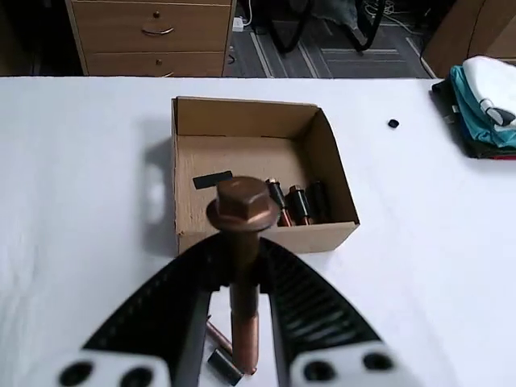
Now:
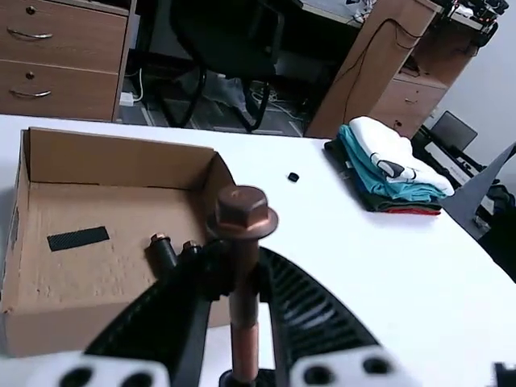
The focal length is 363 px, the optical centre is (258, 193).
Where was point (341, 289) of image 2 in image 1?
[425, 233]
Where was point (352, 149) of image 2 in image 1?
[461, 93]
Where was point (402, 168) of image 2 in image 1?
[513, 117]
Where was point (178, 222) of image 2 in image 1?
[286, 167]
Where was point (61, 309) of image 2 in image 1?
[211, 235]
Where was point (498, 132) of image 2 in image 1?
out of view
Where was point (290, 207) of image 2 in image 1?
[386, 154]
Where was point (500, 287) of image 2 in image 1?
out of view
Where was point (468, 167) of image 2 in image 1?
out of view
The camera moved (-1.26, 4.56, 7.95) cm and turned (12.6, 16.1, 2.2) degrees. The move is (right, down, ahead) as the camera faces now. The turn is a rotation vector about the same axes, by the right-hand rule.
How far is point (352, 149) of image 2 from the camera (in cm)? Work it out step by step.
Same point in image 1: (461, 93)
Lens distortion: small
Without the rotation = (461, 93) rotated by (-12.6, -16.1, -2.2) degrees = (336, 177)
Disparity in y = 177 - 149 = 28 px
Pixels from centre = 177 - 193 = -16 px
Depth = (focal length * move down - pixels from centre * move ahead) / disparity = (363 * 4.56 - (-16) * 7.95) / 28 = (1655.28 - (-127.2)) / 28 = 1782.48 / 28 = 63.7 cm
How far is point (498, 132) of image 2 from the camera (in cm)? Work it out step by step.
Same point in image 1: out of view, so can't triangulate
Depth: about 254.0 cm
